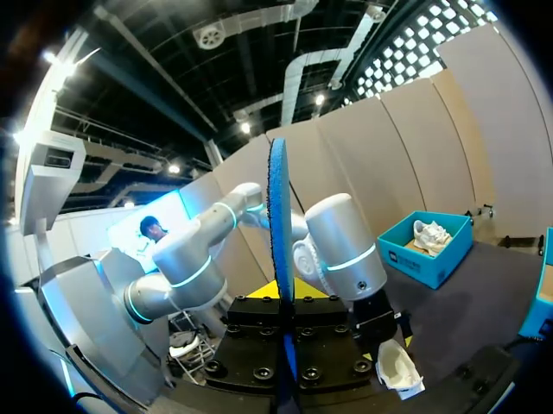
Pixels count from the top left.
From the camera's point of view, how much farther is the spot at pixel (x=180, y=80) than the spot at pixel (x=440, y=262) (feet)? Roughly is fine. 8
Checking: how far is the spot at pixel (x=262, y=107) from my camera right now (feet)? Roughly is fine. 17
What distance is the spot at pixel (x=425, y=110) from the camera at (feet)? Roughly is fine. 4
